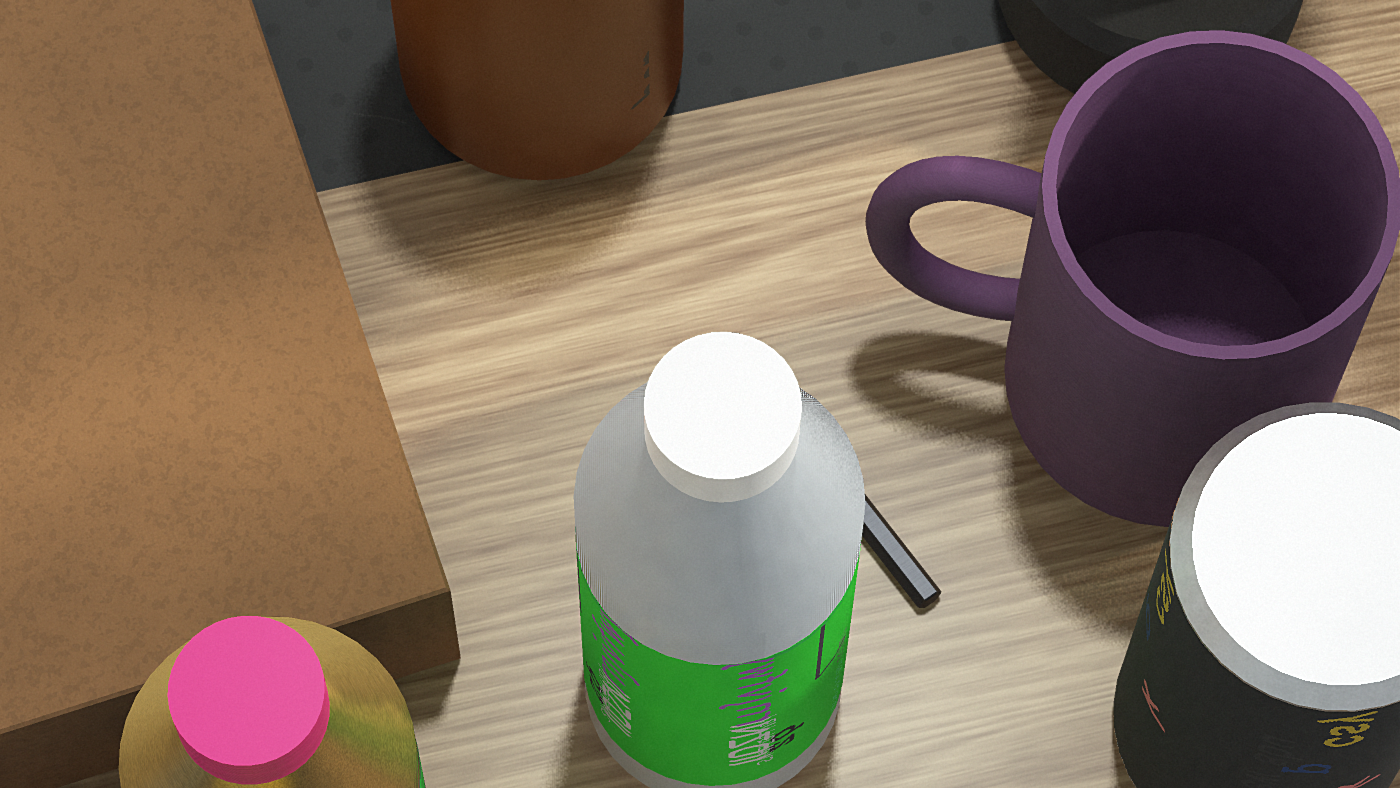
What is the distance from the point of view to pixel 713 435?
0.786 meters

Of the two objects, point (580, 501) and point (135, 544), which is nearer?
point (580, 501)

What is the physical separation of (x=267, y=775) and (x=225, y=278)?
17.0 cm

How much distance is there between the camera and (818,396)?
3.201 feet

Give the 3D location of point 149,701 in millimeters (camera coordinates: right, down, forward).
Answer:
(-110, 62, 830)

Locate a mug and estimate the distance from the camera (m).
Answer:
(1181, 238), 0.987 m

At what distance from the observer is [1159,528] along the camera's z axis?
0.964 m

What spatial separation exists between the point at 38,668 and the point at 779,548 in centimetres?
18.2

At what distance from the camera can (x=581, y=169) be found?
0.987 meters

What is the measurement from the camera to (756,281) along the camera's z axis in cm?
98.6

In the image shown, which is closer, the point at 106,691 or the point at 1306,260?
the point at 106,691

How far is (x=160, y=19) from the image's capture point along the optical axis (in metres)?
0.954

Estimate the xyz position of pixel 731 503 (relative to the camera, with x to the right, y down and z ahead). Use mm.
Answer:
(6, 21, 801)

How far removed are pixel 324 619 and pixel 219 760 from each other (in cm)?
11.7

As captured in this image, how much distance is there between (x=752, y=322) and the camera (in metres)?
0.982

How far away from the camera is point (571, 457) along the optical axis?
38.17 inches

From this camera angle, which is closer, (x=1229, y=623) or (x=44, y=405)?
(x=1229, y=623)

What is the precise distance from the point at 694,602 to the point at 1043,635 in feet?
0.516
